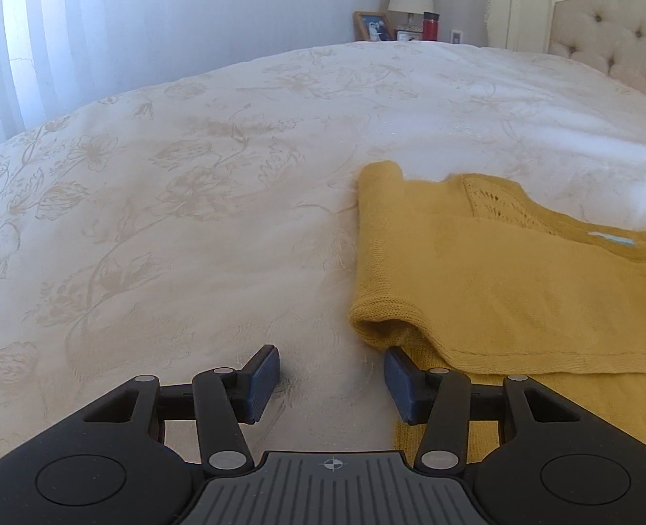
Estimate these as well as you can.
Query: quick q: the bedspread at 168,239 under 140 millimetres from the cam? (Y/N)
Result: N
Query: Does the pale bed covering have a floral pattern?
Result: Yes, it does.
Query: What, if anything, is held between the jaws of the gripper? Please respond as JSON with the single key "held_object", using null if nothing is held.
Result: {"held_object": null}
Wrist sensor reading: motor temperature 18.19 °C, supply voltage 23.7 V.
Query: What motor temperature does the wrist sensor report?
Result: 18.19 °C
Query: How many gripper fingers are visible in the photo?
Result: Two
